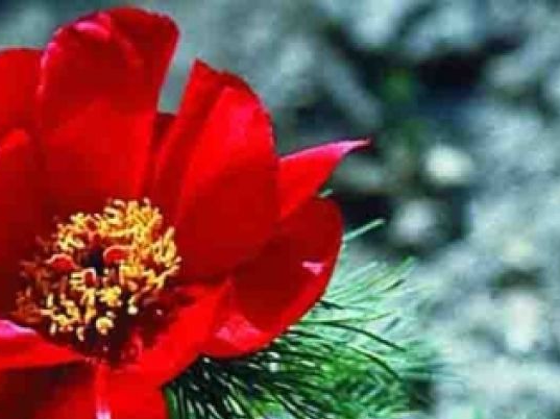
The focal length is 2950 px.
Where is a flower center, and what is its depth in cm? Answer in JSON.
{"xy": [97, 274], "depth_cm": 41.7}
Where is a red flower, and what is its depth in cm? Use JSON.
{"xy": [82, 268], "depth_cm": 41.7}
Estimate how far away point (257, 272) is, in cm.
41.2
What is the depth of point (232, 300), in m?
0.409
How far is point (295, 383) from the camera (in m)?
0.425
